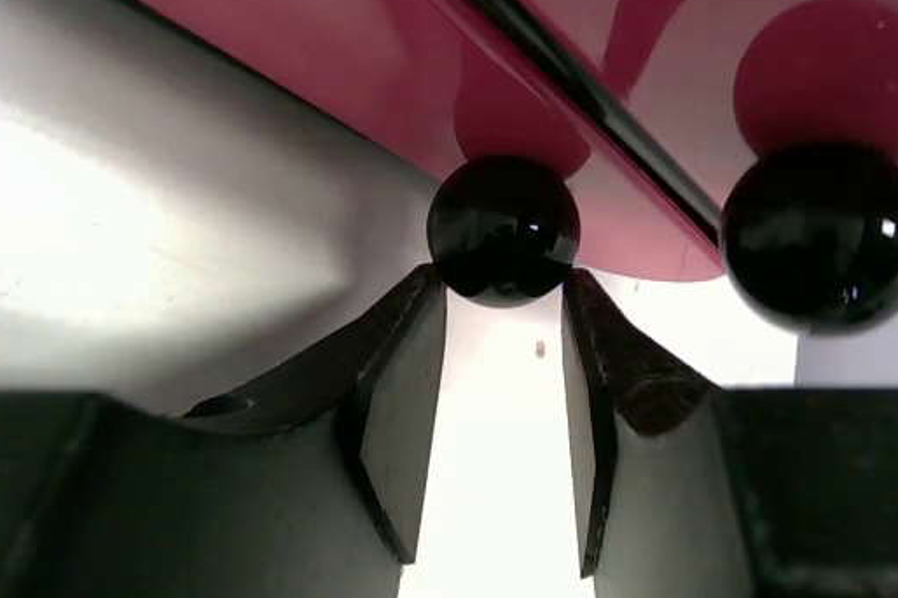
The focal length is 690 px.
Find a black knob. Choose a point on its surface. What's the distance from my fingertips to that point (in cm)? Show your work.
Where the fingertips would meet: pixel (502, 281), depth ≈ 14.9 cm
Black knob: pixel (825, 233), depth ≈ 9.6 cm
Ahead = object depth - fingertip depth = 9.6 - 14.9 = -5.3 cm
Right of the fingertips ≈ 4.8 cm
Down from the fingertips ≈ -1.3 cm
Total distance = sqrt(ahead^2 + right^2 + down^2) = sqrt((-5.3)^2 + 4.8^2 + (-1.3)^2) = 7.3 cm
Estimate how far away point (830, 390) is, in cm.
3.4
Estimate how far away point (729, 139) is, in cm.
11.0
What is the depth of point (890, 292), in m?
0.098
